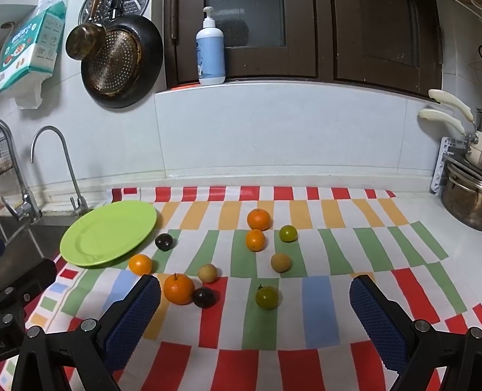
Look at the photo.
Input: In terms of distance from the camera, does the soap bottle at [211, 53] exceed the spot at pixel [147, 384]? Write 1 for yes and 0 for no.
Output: 1
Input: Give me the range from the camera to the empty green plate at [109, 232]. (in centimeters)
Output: 41 cm
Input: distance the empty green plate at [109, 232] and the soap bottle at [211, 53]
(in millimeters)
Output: 427 mm
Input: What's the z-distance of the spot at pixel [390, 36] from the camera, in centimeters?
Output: 40 cm
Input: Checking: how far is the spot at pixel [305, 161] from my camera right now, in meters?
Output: 0.51 m
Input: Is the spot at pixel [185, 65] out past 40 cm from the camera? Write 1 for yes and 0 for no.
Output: 1
